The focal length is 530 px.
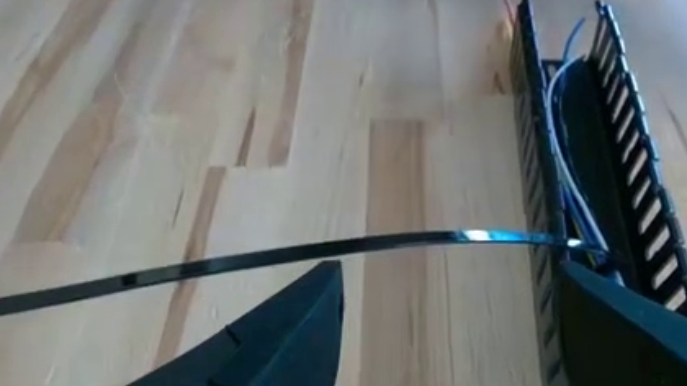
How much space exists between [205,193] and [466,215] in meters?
0.136

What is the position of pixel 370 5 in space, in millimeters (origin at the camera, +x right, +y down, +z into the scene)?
(20, -132, 374)

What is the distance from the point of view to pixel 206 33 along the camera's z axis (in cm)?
36.9

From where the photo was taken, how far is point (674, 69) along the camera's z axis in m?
0.311

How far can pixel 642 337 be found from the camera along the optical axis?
6.9cm

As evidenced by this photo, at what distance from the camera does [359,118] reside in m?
0.310

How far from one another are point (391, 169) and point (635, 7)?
0.223 meters

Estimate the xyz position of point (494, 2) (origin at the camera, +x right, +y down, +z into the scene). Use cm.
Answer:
(10.8, -13.5, 36.6)

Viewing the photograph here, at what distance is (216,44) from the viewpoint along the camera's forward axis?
0.361 metres

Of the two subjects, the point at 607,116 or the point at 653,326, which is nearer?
the point at 653,326

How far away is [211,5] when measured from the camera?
388 millimetres

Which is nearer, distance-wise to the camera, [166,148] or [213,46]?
[166,148]

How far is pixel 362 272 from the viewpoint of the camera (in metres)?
0.250

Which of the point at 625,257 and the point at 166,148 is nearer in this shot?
the point at 625,257

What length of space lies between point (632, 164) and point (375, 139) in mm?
136

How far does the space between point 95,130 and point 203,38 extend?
0.094 m

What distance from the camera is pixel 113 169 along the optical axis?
303 millimetres
